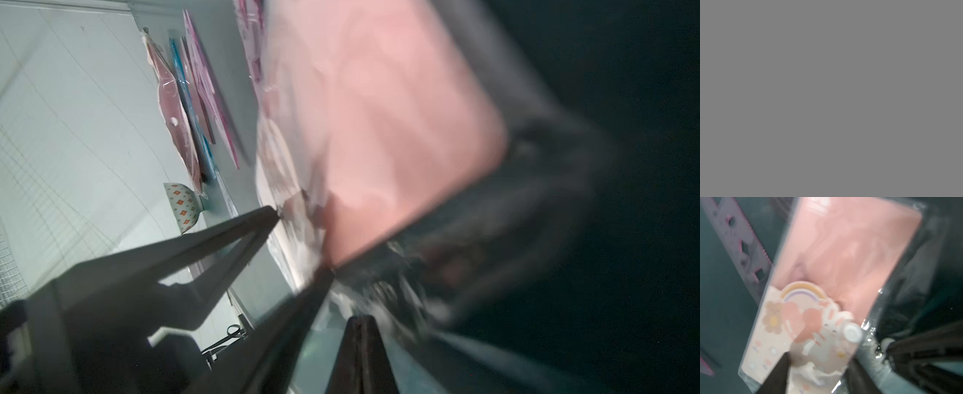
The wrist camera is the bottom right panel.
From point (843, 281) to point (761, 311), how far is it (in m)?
0.068

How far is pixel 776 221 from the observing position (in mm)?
92

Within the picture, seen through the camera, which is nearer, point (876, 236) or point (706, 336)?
point (876, 236)

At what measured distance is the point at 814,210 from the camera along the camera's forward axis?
8.3cm

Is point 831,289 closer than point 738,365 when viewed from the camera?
Yes

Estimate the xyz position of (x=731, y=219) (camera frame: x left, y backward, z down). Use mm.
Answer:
(86, -94, -61)

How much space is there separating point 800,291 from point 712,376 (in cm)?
12.0

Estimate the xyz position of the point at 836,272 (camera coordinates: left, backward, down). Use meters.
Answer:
(-0.003, -0.079, -0.014)

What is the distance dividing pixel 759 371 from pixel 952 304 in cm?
15.1

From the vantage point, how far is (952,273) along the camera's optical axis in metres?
0.090

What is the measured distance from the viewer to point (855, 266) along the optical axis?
7.9 centimetres

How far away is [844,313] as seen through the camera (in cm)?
7.9

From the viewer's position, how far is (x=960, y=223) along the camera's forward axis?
0.288 feet

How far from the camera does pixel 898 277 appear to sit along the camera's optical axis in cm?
9.1

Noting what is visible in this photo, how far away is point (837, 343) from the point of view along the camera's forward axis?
0.269ft

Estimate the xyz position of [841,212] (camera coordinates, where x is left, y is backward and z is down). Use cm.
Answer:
(-0.7, -8.2, -5.3)

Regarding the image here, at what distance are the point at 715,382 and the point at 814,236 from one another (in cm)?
15.3

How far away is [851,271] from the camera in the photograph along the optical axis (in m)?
0.079

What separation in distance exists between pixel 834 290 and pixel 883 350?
0.185 feet

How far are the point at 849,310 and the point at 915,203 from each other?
82 mm

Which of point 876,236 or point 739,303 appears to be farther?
point 739,303
